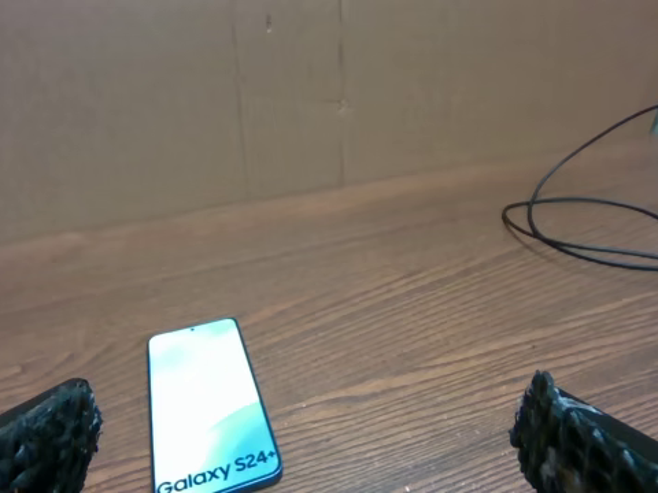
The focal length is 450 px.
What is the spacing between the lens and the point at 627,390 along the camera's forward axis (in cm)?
31.9

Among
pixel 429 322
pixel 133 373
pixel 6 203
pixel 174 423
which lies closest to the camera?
pixel 174 423

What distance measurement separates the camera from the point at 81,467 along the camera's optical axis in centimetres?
8.9

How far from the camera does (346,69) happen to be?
590 mm

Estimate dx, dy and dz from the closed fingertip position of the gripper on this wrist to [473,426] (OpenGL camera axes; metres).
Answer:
(0.098, -0.084, -0.198)

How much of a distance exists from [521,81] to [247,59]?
444 millimetres

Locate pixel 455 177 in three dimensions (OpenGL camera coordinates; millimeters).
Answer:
(194, 106, -689)

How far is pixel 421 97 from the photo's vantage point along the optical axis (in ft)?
2.15

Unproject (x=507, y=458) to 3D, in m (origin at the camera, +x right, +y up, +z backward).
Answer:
(0.109, -0.130, -0.273)

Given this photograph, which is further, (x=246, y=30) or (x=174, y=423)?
(x=246, y=30)

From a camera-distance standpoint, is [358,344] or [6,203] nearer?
[358,344]

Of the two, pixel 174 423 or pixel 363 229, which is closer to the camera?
pixel 174 423

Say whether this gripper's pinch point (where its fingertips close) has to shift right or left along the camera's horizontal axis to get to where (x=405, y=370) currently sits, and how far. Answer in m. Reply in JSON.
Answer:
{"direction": "right", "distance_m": 0.061}

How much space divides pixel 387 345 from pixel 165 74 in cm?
39.2

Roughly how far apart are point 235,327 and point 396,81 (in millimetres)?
433

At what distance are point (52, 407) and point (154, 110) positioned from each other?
0.50 m

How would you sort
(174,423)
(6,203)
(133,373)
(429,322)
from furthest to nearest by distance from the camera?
(6,203), (429,322), (133,373), (174,423)

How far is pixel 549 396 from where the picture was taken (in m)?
0.09

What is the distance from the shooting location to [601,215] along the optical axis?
565 millimetres

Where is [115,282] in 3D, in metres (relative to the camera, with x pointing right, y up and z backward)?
(-0.217, -0.037, -0.445)

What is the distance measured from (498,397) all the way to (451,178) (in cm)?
43.0

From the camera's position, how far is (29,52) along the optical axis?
44.6cm

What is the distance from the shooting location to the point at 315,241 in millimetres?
515

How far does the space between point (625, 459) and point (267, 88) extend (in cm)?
55.7

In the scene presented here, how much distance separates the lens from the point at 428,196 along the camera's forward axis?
24.67 inches

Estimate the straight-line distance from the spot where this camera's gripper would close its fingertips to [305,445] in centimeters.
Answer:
20.8

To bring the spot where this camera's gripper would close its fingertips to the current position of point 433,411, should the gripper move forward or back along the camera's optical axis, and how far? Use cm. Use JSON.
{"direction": "forward", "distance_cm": 21.0}
